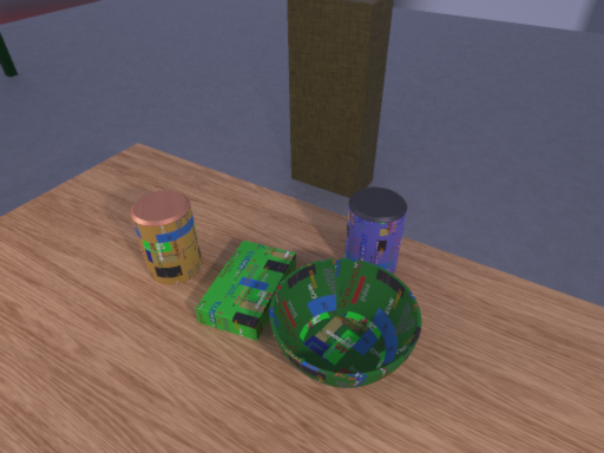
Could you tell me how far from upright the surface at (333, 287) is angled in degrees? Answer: 26°.
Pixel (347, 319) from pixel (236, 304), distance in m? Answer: 0.138 metres.
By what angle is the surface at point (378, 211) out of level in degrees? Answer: 1°.
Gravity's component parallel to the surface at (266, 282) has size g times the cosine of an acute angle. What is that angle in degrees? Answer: 90°.
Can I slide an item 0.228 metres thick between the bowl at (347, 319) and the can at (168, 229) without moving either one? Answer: No.
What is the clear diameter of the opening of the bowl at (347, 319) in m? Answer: 0.154 metres.
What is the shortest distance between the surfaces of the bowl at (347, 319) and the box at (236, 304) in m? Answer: 0.027 metres.
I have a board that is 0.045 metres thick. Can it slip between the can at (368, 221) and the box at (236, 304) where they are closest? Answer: Yes.
